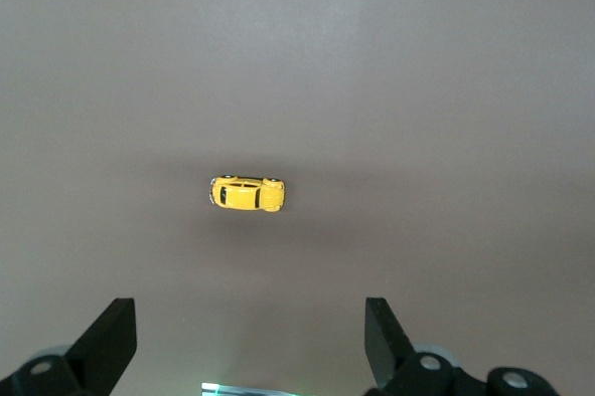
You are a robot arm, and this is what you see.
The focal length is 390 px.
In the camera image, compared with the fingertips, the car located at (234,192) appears higher.
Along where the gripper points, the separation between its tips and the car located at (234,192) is 39.2 cm.
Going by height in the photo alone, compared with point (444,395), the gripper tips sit higher.
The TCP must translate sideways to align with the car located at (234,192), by 5.0 cm to the left.
